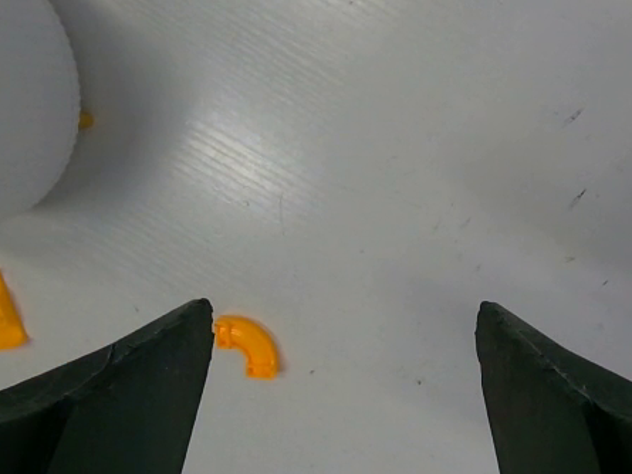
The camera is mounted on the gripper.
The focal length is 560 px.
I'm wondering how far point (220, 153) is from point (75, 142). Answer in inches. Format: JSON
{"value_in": 3.3}

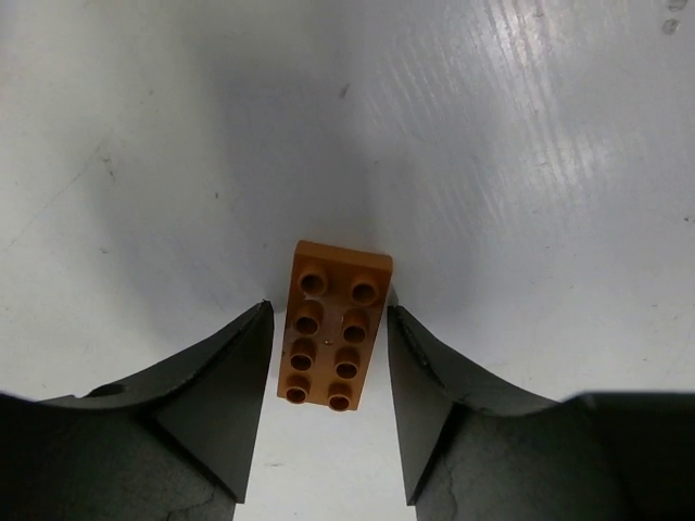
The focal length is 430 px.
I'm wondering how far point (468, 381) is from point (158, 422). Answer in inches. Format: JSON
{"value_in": 2.2}

